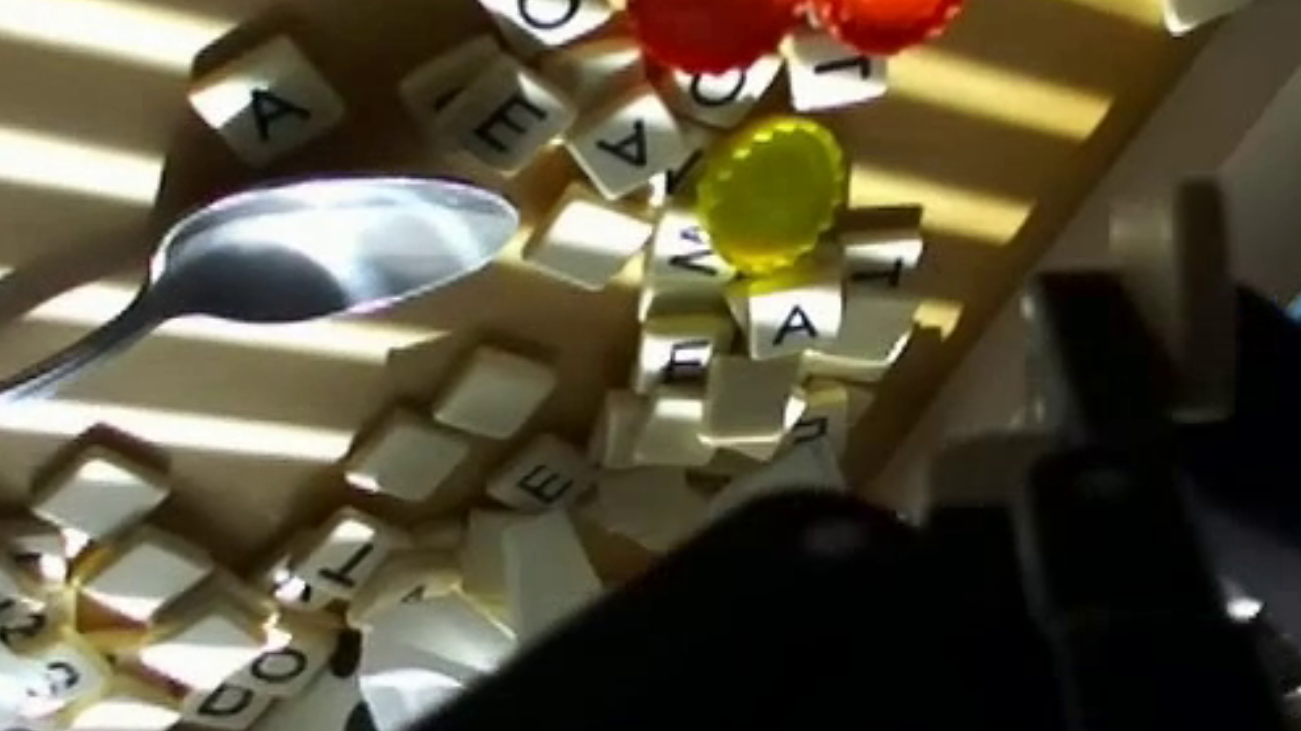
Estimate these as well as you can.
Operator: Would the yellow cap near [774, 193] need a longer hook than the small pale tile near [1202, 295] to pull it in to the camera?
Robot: yes
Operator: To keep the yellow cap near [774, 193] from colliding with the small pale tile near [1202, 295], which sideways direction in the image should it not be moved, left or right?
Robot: right
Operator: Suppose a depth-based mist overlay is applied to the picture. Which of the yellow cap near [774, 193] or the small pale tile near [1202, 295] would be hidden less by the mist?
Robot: the small pale tile
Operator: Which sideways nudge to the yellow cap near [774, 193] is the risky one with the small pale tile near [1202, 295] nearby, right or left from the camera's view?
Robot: right
